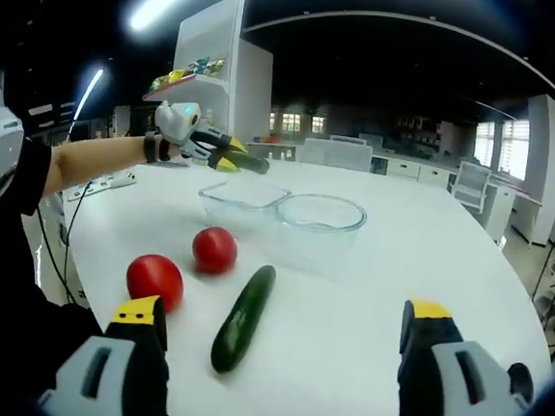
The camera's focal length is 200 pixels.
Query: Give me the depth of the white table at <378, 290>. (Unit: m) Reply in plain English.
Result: Estimated at 0.25 m.
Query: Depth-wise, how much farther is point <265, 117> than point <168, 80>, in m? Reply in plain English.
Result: 2.50 m more distance.
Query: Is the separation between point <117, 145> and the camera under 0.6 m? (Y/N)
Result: Y
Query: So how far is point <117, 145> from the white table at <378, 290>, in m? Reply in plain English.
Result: Somewhere around 0.54 m.
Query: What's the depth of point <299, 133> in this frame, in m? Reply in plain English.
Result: It's 3.87 m away.
